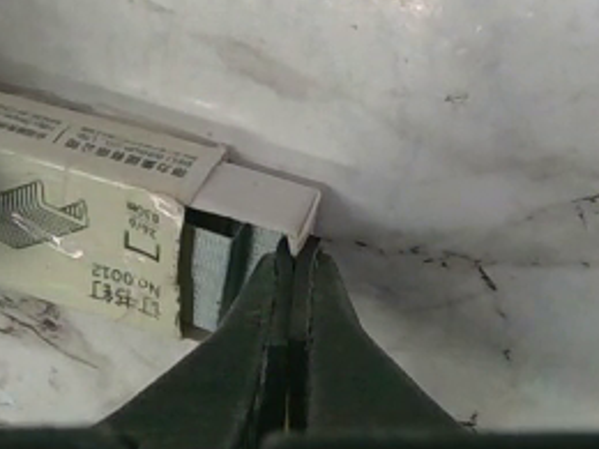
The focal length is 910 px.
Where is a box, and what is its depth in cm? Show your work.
Position in the image: (72, 208)
Edges: (67, 304), (116, 117)
Size in the image = √((116 - 67)² + (304 - 117)²) = 193 px
Actual size ≈ 3.4 cm
Distance = focal length × actual size / size in the image = 910 × 3.4 / 193 = 16.0 cm
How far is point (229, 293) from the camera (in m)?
0.15
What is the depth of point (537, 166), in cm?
13.6
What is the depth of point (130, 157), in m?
0.15
